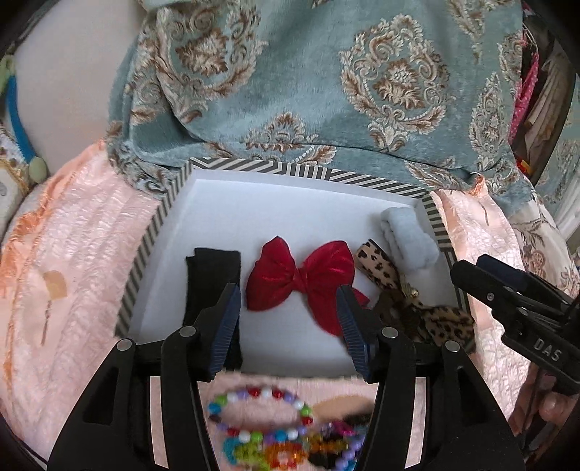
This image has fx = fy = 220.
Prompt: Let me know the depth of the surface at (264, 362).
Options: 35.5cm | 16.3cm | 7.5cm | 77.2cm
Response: 16.3cm

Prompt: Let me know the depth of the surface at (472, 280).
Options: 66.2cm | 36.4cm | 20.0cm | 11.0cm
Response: 11.0cm

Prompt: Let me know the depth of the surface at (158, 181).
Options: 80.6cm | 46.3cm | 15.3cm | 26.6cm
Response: 26.6cm

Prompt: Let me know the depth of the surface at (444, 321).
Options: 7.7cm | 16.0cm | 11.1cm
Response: 16.0cm

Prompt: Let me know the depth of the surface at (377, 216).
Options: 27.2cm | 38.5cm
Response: 27.2cm

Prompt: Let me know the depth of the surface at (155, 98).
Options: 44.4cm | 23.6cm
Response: 23.6cm

